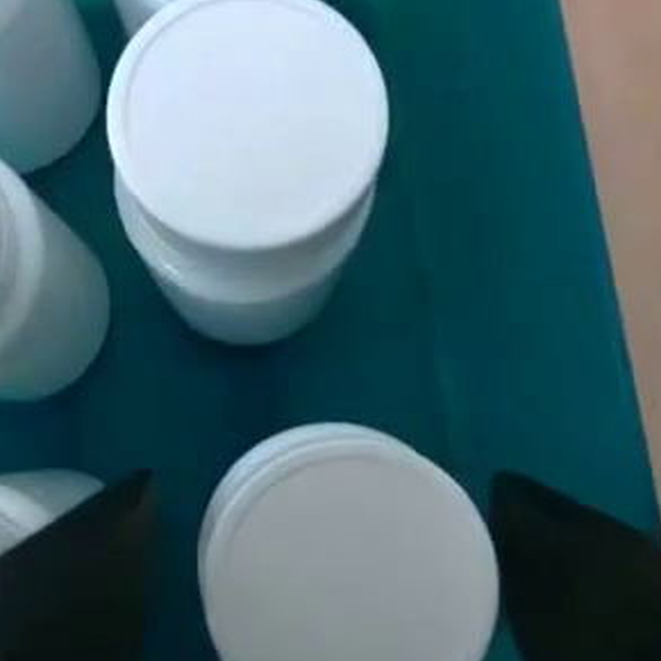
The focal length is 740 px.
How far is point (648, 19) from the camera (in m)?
0.17
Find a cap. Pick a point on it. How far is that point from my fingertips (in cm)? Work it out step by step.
Where the fingertips would meet: pixel (326, 503), depth ≈ 11.0 cm
Cap: pixel (248, 96), depth ≈ 9.2 cm
Ahead = object depth - fingertip depth = 9.2 - 11.0 = -1.8 cm
Right of the fingertips ≈ -1.1 cm
Down from the fingertips ≈ -5.4 cm
Total distance = √(ahead² + right² + down²) = √((-1.8)² + (-1.1)² + (-5.4)²) = 5.8 cm
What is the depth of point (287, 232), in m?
0.09
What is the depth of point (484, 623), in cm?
8.1
